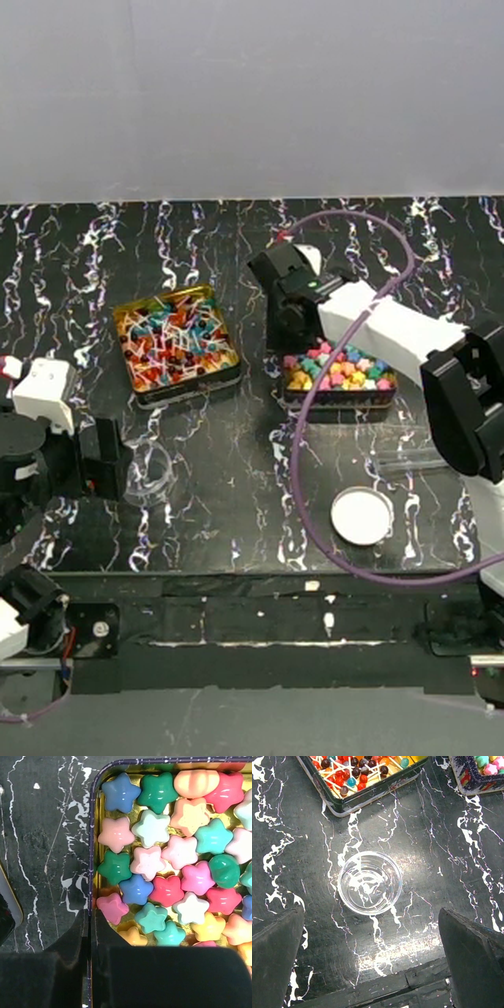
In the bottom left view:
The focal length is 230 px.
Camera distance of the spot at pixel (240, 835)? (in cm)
15.1 centimetres
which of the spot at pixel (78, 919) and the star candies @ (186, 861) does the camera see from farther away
the star candies @ (186, 861)
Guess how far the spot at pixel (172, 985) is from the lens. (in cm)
3.2 centimetres
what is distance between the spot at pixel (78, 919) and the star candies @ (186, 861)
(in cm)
8.1 centimetres
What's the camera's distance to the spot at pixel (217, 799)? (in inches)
5.6 inches
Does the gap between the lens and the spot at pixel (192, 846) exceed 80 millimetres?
yep
